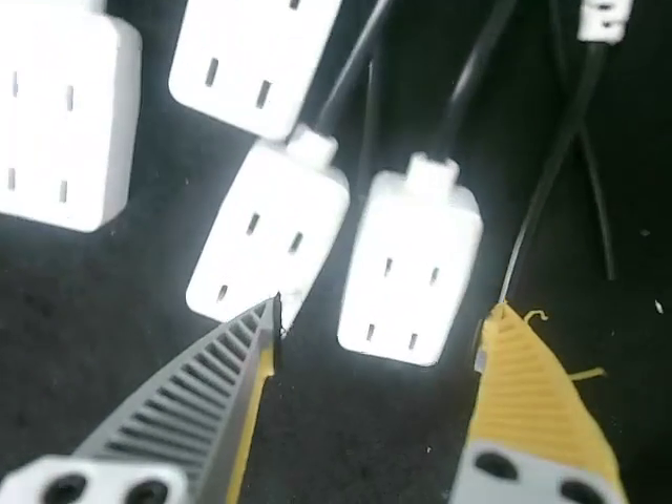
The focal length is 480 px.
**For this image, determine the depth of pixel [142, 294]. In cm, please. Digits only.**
15.0

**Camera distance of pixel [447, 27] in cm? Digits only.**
11.9

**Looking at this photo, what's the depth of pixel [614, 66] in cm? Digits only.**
12.3

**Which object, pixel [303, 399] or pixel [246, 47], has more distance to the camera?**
pixel [303, 399]

